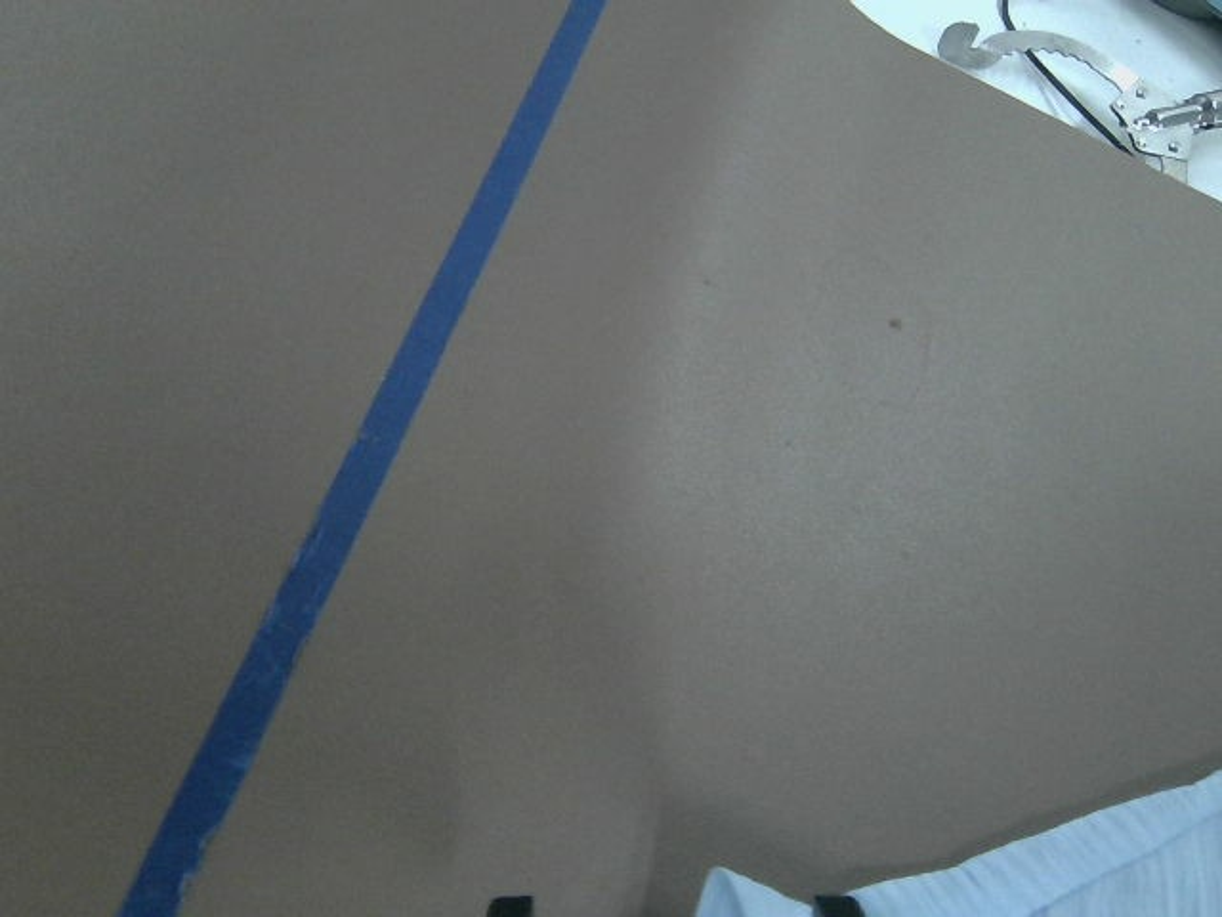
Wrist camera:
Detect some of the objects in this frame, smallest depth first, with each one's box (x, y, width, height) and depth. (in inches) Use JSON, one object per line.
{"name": "light blue cloth", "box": [697, 772, 525, 145], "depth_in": 8.8}
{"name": "metal clamp", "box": [938, 23, 284, 158], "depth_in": 18.7}

